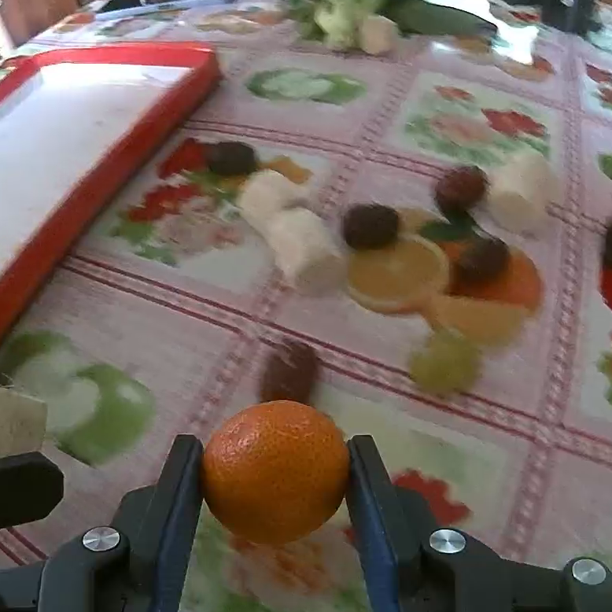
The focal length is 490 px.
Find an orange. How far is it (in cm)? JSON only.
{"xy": [274, 465], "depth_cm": 10.0}
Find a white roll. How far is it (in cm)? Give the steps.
Position in the image: (309, 259)
Edges: (283, 210), (325, 292)
Span in the image = √((325 - 283)² + (292 - 210)²) = 92 px
True span ≈ 3.7 cm
Depth = focal length · true span / span in the image = 490 · 3.7 / 92 = 19.7 cm
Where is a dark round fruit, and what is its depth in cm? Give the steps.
Position in the image: (370, 226)
Edges: (342, 226), (399, 226)
Span in the image = 399 - 342 = 57 px
True span ≈ 2.5 cm
Depth = focal length · true span / span in the image = 490 · 2.5 / 57 = 21.5 cm
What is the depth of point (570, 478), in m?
0.141
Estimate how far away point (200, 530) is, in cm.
15.0
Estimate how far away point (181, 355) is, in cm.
18.9
